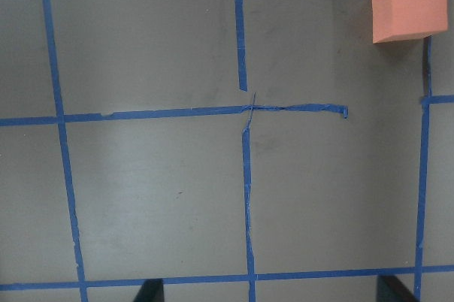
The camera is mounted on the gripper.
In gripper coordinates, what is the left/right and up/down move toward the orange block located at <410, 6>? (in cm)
right 16.9 cm, up 20.1 cm
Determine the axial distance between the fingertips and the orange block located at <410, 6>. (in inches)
approx. 9.5 in
